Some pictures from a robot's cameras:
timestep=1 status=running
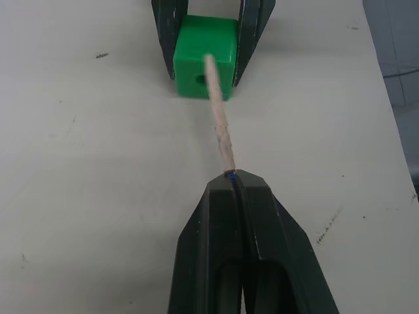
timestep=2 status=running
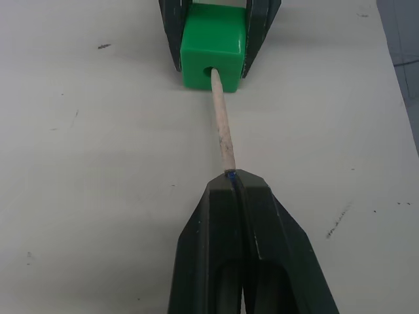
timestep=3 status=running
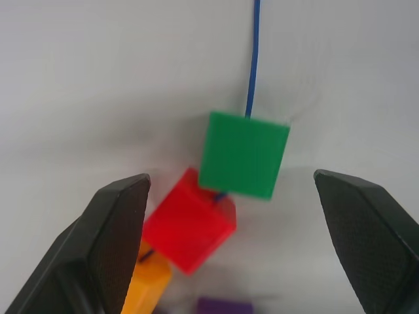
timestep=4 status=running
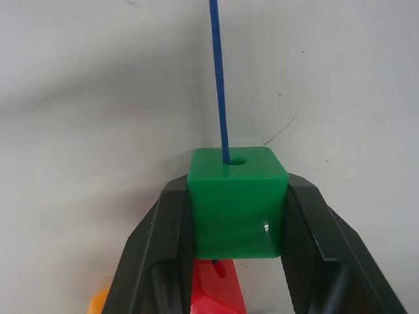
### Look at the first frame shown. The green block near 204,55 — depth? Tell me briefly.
It's about 12.4 centimetres away.

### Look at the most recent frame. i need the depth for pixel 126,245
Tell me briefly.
It's 6.5 centimetres away.

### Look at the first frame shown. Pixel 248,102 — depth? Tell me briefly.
Its depth is about 14.7 centimetres.

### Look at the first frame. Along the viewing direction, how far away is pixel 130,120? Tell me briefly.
Its depth is about 14.2 centimetres.

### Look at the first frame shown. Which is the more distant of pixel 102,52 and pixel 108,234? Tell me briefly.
Pixel 102,52, by depth.

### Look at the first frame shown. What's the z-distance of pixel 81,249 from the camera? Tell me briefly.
I'd estimate 11.2 centimetres.

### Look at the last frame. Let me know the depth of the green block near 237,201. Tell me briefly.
Approximately 7.7 centimetres.

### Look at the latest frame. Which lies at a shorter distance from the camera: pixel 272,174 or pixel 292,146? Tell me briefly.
It's pixel 272,174.

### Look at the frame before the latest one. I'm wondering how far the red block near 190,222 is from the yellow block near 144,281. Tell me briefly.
Just about 4.2 centimetres.

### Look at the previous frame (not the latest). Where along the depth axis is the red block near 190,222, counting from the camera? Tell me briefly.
About 10.7 centimetres from the camera.

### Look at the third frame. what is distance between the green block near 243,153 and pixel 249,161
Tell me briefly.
0.4 centimetres

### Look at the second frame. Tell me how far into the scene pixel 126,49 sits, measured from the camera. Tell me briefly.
Pixel 126,49 sits about 15.6 centimetres away.

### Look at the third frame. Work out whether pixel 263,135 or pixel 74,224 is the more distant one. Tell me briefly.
Pixel 263,135 is deeper.

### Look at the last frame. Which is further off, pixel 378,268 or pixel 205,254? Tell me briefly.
Pixel 205,254 is farther.

